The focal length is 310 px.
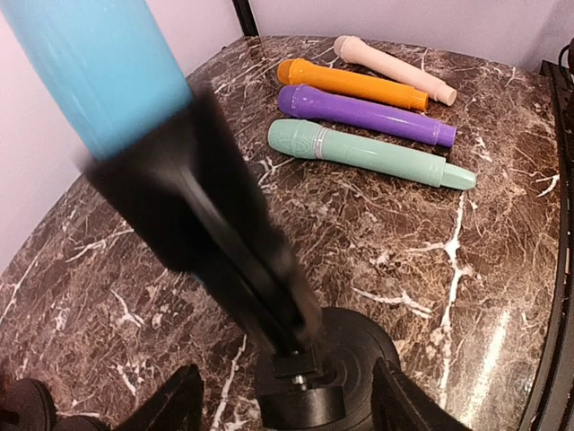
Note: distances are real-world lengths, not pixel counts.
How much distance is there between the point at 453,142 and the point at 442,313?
0.21m

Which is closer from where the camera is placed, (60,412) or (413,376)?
(413,376)

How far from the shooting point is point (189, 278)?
300 millimetres

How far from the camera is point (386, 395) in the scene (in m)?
0.07

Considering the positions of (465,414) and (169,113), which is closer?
(169,113)

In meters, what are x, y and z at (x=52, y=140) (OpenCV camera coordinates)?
(-0.422, -0.141, 0.452)

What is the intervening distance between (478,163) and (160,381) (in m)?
0.40

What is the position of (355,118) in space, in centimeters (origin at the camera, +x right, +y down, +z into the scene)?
(9.2, -12.0, 35.5)

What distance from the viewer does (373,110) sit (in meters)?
0.34

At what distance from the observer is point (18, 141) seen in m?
0.40

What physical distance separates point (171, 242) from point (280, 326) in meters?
0.04

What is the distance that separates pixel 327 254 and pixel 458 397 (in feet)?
0.56

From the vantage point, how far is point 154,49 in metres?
0.07

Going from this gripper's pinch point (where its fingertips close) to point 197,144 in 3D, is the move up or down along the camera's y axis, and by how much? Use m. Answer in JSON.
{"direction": "up", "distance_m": 0.073}

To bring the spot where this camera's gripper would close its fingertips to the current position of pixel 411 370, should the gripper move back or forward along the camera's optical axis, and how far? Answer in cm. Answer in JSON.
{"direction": "forward", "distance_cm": 10.7}

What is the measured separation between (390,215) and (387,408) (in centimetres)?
24.0

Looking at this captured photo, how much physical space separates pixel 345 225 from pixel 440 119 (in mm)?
207

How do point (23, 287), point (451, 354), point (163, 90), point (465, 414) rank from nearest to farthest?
point (163, 90) < point (465, 414) < point (451, 354) < point (23, 287)

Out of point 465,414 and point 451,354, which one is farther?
point 451,354

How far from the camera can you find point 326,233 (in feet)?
0.96

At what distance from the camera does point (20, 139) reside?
39.8 centimetres

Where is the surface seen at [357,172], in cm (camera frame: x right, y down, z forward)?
(8.6, -4.8, 33.0)

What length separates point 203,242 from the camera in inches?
3.17

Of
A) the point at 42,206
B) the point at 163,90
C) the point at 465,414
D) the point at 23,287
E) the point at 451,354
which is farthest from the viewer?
the point at 42,206

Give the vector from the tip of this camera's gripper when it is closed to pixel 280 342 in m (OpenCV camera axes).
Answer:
(-0.002, -0.015, -0.001)

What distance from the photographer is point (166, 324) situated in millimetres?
275

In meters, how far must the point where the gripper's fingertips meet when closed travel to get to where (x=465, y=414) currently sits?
0.18
